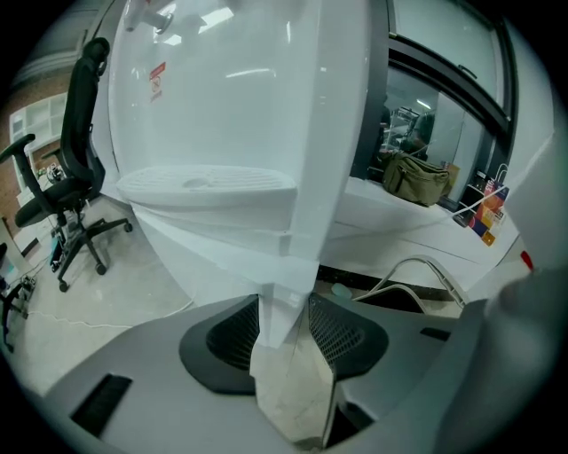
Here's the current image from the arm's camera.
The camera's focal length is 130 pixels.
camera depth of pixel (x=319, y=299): 9.5 centimeters
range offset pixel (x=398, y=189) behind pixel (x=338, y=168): 31.1 centimeters
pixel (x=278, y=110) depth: 7.0 centimeters
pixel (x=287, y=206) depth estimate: 8.3 centimeters
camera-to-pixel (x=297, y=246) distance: 10.5 centimeters
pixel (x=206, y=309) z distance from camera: 7.2 centimeters
